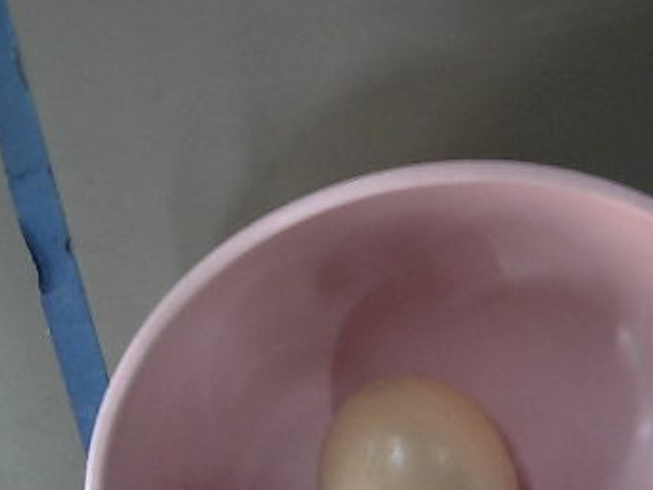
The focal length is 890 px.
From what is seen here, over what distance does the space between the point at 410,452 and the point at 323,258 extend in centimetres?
4.4

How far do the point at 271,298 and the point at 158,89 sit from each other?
5.2cm

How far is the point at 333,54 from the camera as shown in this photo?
18.7 centimetres

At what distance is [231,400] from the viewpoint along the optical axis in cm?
18.7

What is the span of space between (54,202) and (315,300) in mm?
62

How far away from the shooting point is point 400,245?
0.179 meters

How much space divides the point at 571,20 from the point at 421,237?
5.5cm

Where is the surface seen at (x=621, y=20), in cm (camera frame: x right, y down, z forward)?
(6.1, -4.7, 18.0)

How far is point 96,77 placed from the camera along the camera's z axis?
0.193 m

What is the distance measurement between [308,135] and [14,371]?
0.090m

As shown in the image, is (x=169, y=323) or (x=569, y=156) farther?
(x=569, y=156)

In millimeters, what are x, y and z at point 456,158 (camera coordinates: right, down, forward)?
(28, -19, 191)

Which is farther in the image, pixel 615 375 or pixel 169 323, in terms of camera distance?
pixel 615 375

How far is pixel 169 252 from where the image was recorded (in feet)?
0.662

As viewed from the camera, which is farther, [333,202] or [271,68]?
[271,68]

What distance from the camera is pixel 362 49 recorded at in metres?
0.186

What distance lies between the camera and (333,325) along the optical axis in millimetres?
193

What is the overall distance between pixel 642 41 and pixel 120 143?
0.369 ft

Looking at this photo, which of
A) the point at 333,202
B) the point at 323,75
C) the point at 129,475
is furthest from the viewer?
the point at 323,75

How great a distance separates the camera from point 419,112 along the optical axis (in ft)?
0.618

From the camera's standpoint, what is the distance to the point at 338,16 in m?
0.185

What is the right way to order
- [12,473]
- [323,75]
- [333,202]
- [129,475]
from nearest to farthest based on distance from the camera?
[333,202] → [129,475] → [323,75] → [12,473]

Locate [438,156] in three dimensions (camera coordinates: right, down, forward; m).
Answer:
(0.024, -0.019, 0.191)
